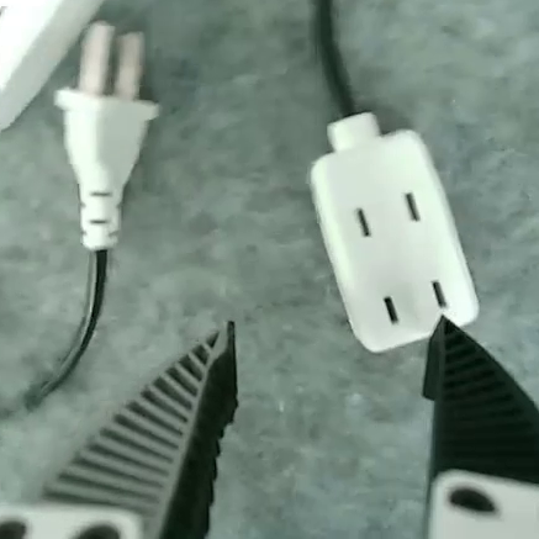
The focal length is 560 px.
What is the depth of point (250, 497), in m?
0.16
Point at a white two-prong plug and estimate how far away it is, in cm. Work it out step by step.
Location: (106, 126)
Endpoints: (65, 143), (147, 127)
Size in the image = √((147 − 65)² + (143 − 127)²) = 84 px
True size ≈ 2.0 cm
Depth = focal length × true size / size in the image = 560 × 2.0 / 84 = 13.3 cm
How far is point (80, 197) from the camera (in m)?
0.14
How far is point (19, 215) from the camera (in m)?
0.15
